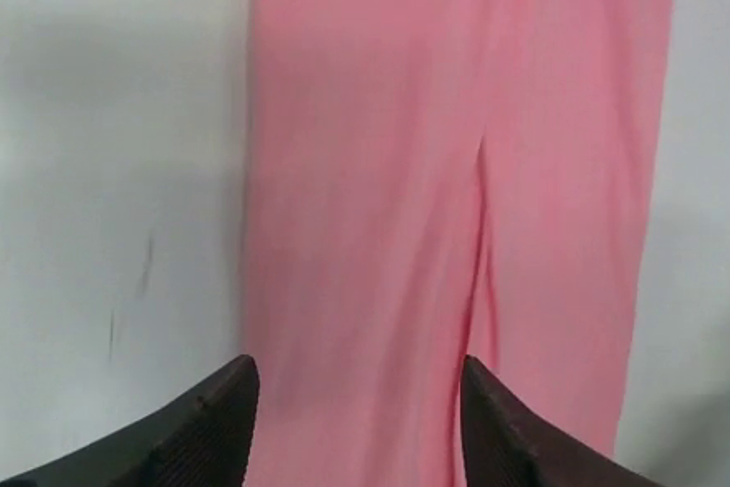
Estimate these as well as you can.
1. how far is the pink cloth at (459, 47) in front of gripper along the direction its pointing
17 centimetres
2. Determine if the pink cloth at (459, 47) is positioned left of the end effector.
No
